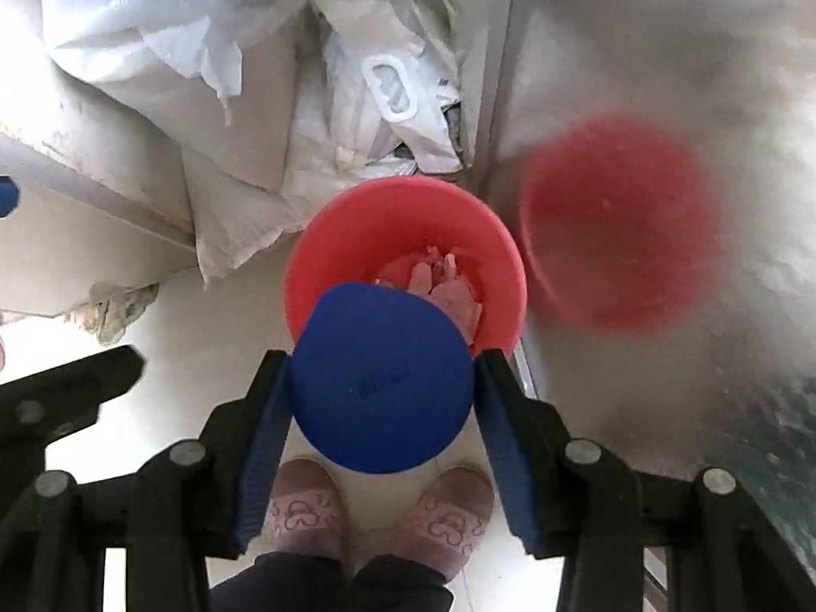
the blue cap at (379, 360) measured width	4.2cm
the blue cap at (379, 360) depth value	10.4cm
